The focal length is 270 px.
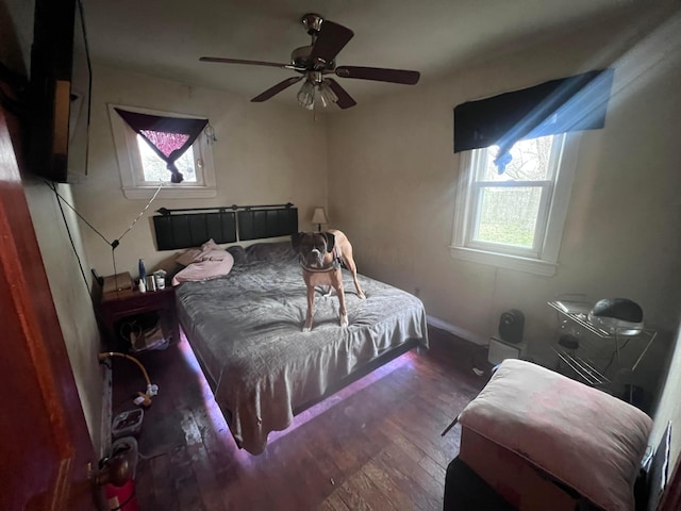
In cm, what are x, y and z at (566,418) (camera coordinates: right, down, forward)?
(76, 55, 91)

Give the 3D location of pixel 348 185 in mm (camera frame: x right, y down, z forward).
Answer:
(114, -995, 3861)

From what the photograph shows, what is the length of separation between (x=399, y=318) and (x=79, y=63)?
2.31 m

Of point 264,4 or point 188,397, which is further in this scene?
point 188,397

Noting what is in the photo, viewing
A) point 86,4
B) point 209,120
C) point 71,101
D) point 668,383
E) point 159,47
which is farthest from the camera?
point 209,120

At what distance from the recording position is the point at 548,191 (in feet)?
7.00

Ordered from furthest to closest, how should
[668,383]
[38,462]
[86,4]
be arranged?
[86,4]
[668,383]
[38,462]

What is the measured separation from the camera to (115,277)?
271 centimetres

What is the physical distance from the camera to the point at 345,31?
1236mm

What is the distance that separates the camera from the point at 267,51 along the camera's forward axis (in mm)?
2168

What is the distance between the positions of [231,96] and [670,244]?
13.3 feet

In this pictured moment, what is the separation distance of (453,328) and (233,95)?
3.63 metres

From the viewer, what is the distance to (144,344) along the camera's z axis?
2.44 metres

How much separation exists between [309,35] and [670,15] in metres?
2.17

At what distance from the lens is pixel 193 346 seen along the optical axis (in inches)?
84.1

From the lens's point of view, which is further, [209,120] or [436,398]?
[209,120]

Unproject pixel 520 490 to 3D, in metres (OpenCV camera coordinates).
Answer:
(0.61, 0.79, 0.91)

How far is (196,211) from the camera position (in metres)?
3.16

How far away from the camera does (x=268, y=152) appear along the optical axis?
3.57 meters

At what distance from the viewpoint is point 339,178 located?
3982 millimetres

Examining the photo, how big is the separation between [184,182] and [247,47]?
1.61 metres

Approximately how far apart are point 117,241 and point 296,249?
2.08 m

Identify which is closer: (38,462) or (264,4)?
(38,462)
